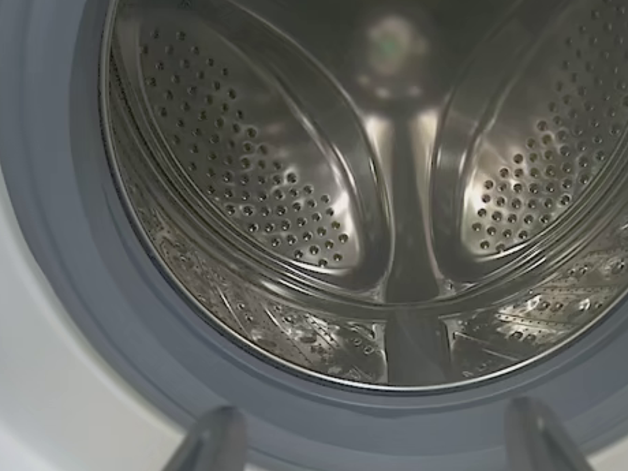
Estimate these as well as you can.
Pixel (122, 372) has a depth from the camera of 32.1 cm.
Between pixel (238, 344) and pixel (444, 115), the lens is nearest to pixel (238, 344).
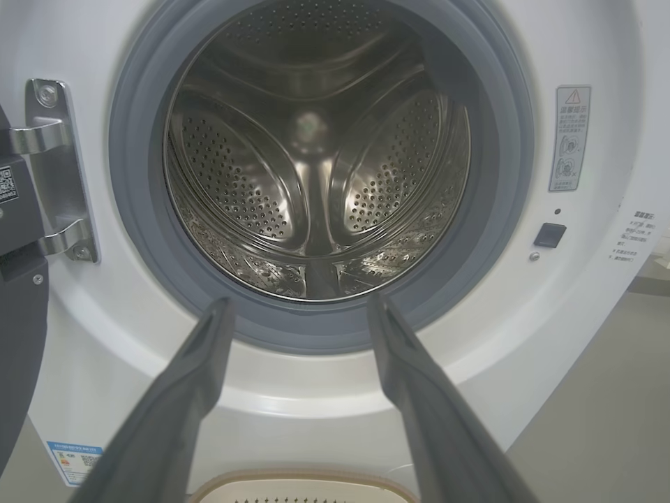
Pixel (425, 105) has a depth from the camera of 59.5 cm.
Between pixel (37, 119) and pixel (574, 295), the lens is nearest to pixel (37, 119).
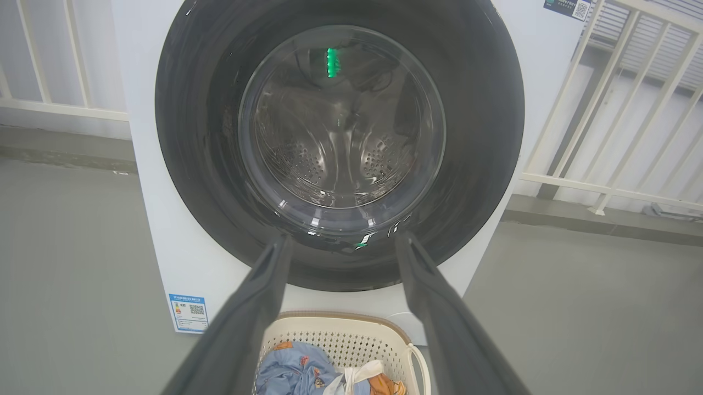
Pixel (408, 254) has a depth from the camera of 9.1 cm.
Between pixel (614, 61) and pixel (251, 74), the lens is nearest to pixel (251, 74).
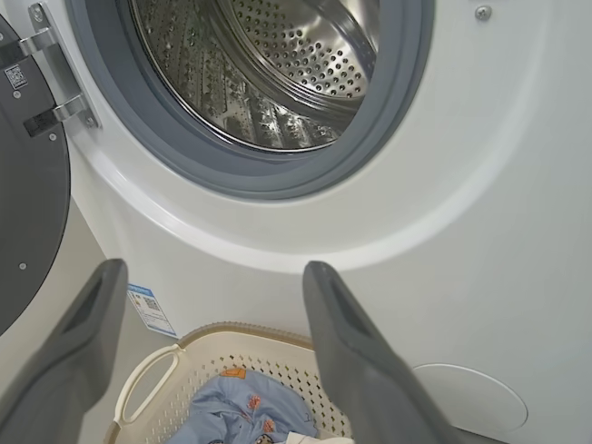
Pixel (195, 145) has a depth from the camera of 49.9 cm.
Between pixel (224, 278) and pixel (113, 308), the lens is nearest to pixel (113, 308).
